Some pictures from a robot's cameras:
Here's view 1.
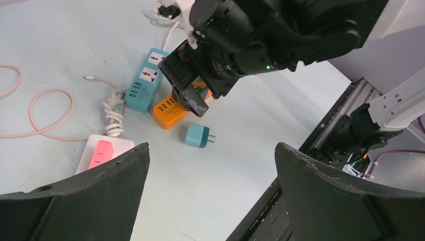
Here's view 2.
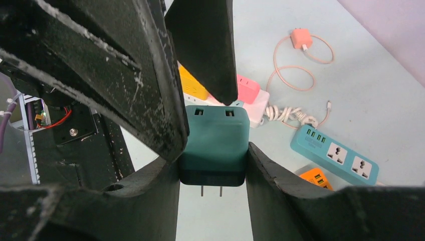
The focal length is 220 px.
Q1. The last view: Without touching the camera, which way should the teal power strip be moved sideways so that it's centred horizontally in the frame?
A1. left

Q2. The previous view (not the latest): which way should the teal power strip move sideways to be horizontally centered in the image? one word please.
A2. right

